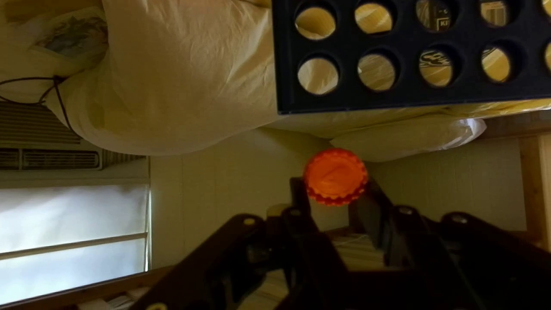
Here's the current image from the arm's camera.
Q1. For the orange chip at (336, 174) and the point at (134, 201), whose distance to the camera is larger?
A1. The point at (134, 201).

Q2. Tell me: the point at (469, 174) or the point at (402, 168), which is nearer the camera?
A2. The point at (469, 174).

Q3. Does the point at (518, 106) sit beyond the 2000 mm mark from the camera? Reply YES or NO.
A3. NO.

